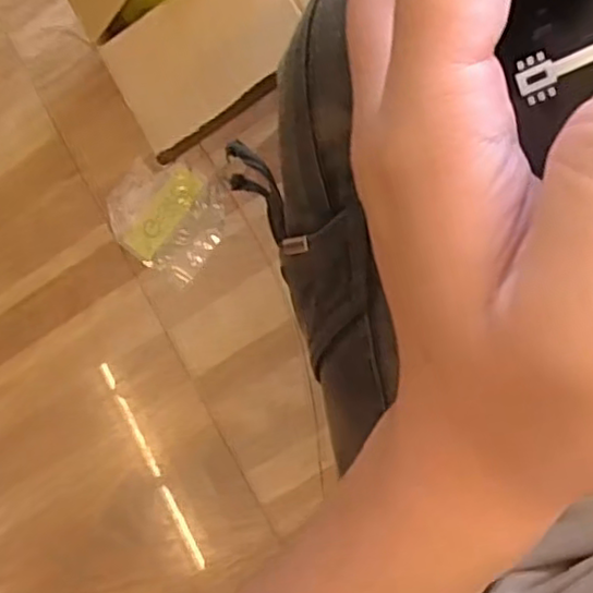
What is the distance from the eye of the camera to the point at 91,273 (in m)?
0.613

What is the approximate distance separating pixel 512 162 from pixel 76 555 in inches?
23.16

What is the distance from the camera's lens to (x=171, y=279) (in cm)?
60.4

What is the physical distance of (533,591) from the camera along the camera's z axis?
307 millimetres

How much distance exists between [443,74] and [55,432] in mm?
568

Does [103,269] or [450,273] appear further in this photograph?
[103,269]

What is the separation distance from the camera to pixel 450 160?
13.9 centimetres

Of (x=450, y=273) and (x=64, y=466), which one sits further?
(x=64, y=466)

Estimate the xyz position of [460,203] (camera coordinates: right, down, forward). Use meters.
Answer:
(0.031, -0.018, 0.139)

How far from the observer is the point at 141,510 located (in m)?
0.623

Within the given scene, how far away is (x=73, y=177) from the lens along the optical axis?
2.078ft

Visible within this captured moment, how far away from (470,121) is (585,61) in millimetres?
41

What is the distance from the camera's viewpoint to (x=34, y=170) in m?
0.634

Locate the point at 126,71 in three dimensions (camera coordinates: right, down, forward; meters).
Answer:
(-0.109, -0.144, 0.473)

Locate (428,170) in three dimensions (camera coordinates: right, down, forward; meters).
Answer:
(0.025, -0.024, 0.140)

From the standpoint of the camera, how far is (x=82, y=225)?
0.630m

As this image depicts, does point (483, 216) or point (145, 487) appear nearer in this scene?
point (483, 216)

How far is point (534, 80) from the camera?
166 millimetres

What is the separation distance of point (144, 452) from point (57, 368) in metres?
0.107

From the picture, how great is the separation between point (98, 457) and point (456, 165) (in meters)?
0.556

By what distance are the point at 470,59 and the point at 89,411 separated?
552 mm
